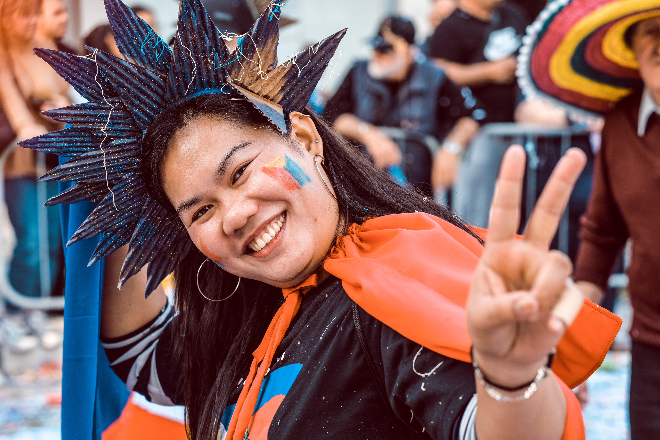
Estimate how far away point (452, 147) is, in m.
7.14
